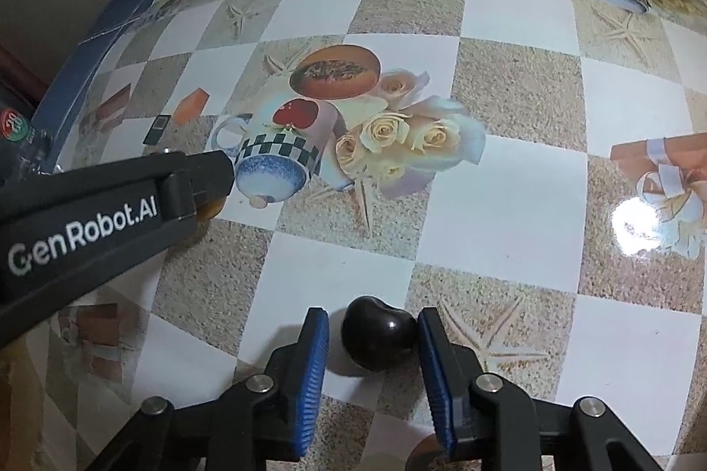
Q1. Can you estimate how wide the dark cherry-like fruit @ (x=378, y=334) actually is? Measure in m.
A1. ~0.026 m

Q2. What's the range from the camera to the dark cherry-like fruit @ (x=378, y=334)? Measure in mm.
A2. ~113 mm

